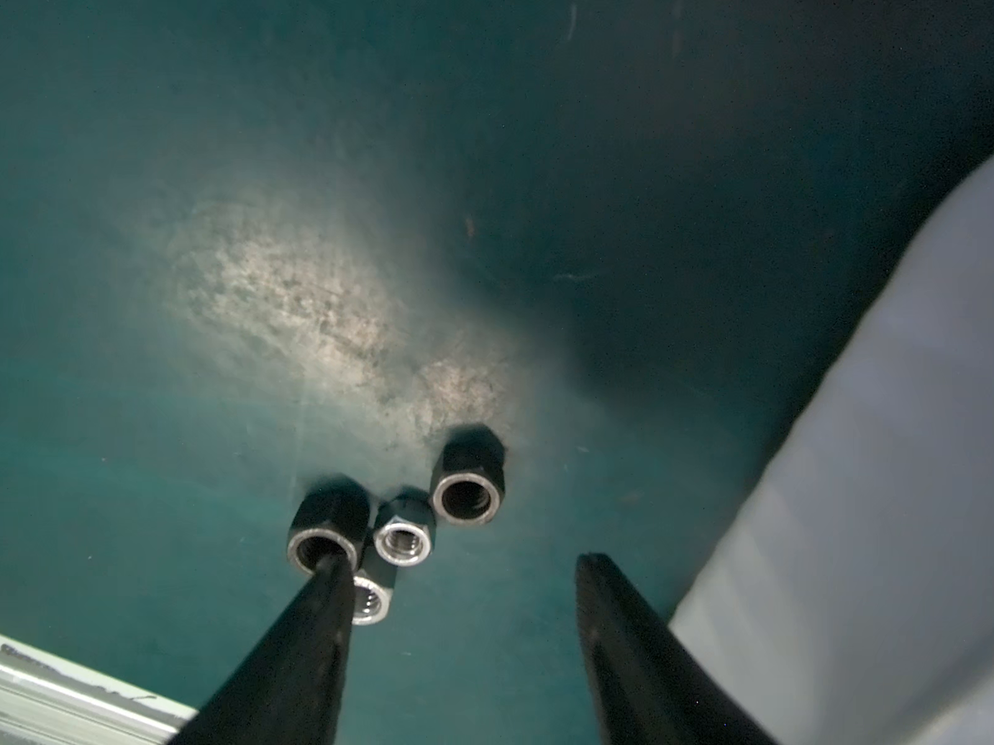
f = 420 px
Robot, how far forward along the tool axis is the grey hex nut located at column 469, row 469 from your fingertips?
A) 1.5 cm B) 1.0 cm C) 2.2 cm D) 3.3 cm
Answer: D
